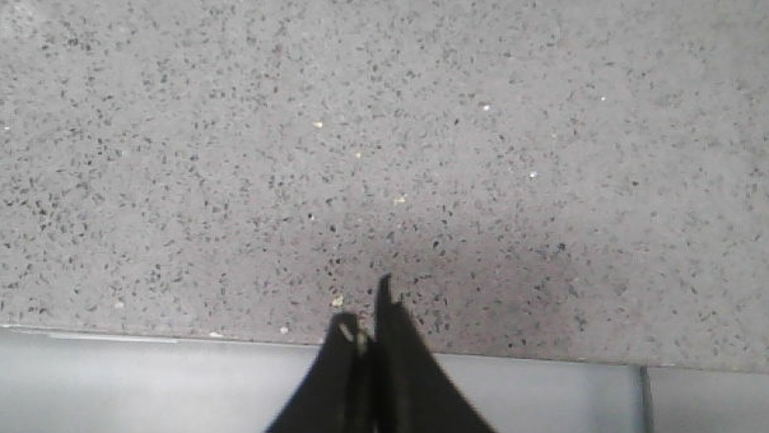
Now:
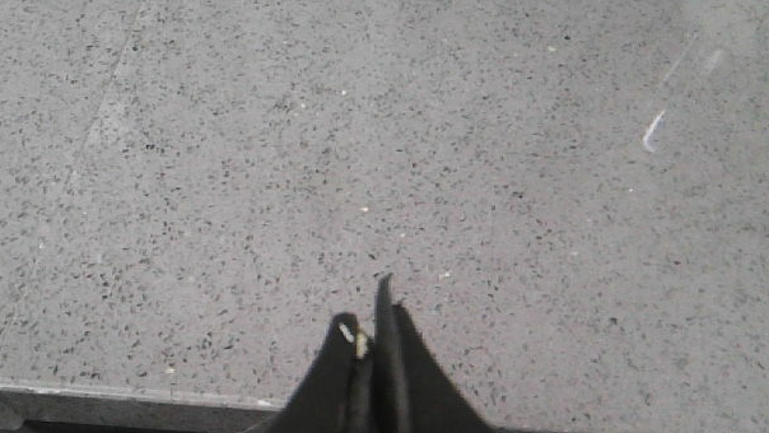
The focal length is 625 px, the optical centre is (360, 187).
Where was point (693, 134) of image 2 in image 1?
[682, 28]
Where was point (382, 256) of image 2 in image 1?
[336, 179]
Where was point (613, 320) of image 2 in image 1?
[561, 246]
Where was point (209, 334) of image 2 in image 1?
[157, 266]
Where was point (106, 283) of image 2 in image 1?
[43, 211]
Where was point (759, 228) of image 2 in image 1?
[725, 144]
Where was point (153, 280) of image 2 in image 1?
[93, 208]
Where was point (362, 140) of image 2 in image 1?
[318, 35]
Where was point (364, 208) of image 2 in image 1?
[319, 122]
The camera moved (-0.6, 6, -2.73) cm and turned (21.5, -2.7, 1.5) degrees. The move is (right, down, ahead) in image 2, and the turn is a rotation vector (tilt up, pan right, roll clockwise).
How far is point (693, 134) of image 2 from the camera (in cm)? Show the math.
Match in image 1: (682, 28)
Lens distortion: small
With the camera's turn undone = (682, 28) rotated by (-21.5, 2.7, -1.5) degrees = (710, 257)
Shift in y = 257 − 134 = 123 px
Pixels from centre = 257 − 187 = 70 px
Depth = (focal length × move down − pixels from centre × move ahead) ÷ shift = (625 × 6 − 70 × (-2.73)) ÷ 123 = (3750 − (-191.1)) ÷ 123 = 3941.1 ÷ 123 = 32.0 cm
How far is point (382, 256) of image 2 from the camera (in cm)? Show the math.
Match in image 1: (336, 179)
Lens distortion: small
With the camera's turn undone = (336, 179) rotated by (-21.5, 2.7, -1.5) degrees = (368, 424)
Shift in y = 424 − 256 = 168 px
Pixels from centre = 424 − 187 = 237 px
Depth = (focal length × move down − pixels from centre × move ahead) ÷ shift = (625 × 6 − 237 × (-2.73)) ÷ 168 = (3750 − (-647.01)) ÷ 168 = 4397.01 ÷ 168 = 26.2 cm
